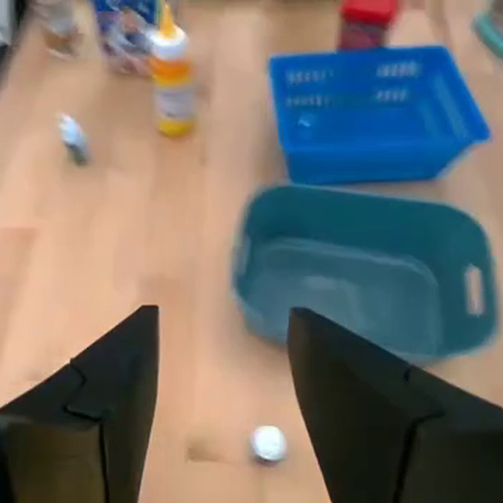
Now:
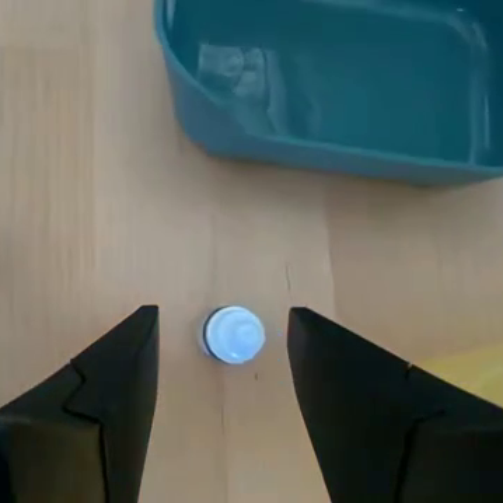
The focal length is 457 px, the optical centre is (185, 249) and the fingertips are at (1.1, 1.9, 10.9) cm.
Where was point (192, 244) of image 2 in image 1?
[250, 394]
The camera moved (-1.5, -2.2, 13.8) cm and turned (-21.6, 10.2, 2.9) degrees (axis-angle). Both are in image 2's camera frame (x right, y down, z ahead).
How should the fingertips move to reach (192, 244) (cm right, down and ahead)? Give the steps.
Match in image 1: (250, 394)
Lens distortion: small, but the parallax is too slight for a reliable depth
Estimated depth ≈ 18.0 cm
Right of the camera = (x - centre x) × depth / focal length = (192 - 185) × 18.0 / 457 = 0.3 cm
Down from the camera = (y - centre y) × depth / focal length = (244 - 249) × 18.0 / 457 = -0.2 cm
Offset = (right, down, depth) - fingertips = (0.3, -0.2, 18.0) - (1.1, 1.9, 10.9) = (-0.8, -2.1, 7.1) cm
If I closed now, would that point be between the fingertips? no
